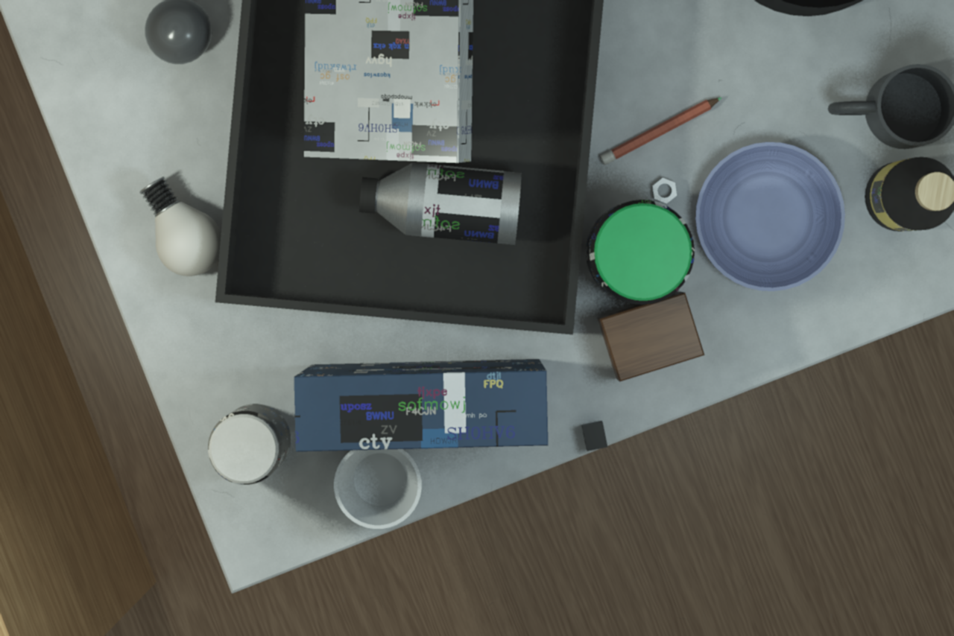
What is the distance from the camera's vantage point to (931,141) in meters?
2.760

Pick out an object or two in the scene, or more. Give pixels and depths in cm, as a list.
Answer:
- bulb (182,232): 279.5 cm
- box (421,405): 256.3 cm

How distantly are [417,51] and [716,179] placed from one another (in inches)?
11.46

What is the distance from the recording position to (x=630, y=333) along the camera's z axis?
278.4cm

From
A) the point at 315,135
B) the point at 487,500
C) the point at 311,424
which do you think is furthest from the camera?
the point at 487,500

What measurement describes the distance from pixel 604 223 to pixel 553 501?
93.4cm

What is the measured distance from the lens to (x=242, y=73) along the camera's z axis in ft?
9.097

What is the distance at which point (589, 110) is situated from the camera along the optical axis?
9.100 feet

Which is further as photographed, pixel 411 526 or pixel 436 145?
pixel 411 526

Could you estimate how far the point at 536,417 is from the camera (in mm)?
2563

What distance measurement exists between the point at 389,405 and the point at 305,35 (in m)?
0.371

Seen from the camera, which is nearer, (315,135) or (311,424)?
(311,424)

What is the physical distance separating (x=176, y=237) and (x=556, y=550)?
0.947 metres

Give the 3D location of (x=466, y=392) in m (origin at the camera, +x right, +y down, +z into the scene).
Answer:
(-0.008, 0.058, 2.563)

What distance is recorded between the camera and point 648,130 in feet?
9.328

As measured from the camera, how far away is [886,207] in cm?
271.7

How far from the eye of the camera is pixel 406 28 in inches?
107.34

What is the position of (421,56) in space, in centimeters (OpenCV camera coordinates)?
(-4.5, -21.4, 272.3)
